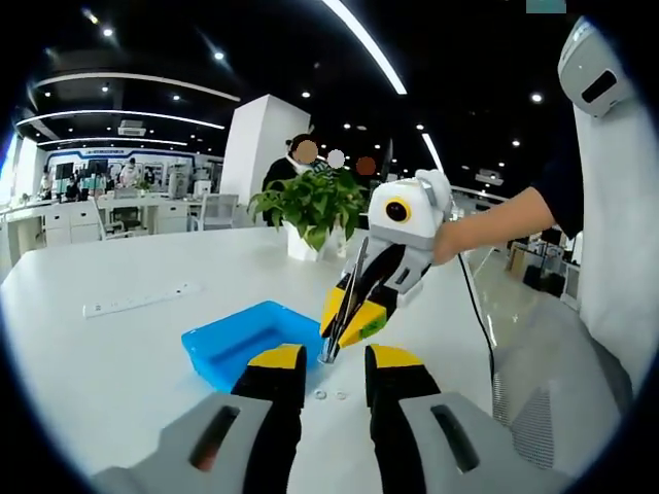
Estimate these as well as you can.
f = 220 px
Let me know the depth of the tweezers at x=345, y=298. Maybe 19.3 cm.
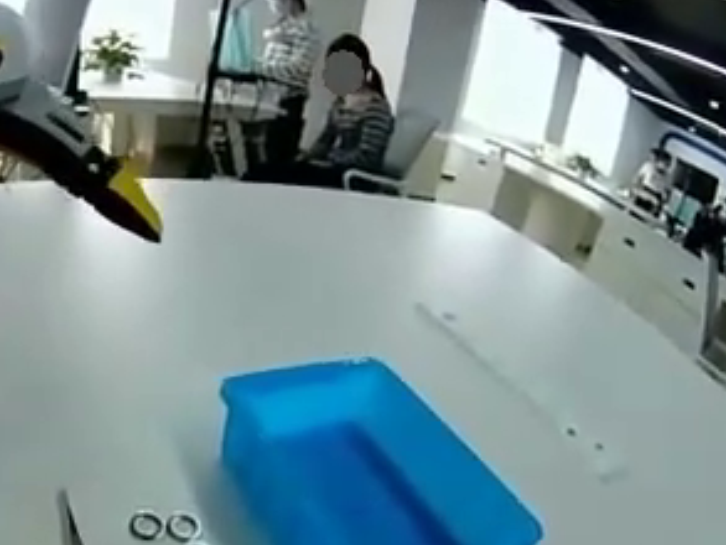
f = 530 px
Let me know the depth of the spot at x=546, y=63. Maybe 556.3 cm.
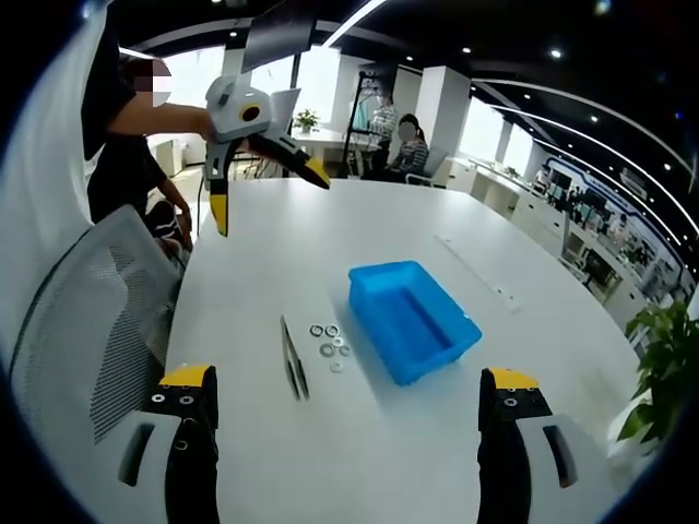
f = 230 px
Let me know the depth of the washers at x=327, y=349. Maybe 26.7 cm.
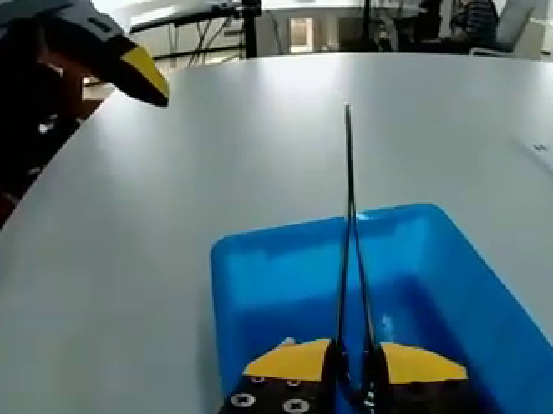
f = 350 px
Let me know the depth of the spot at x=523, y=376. Maybe 10.8 cm.
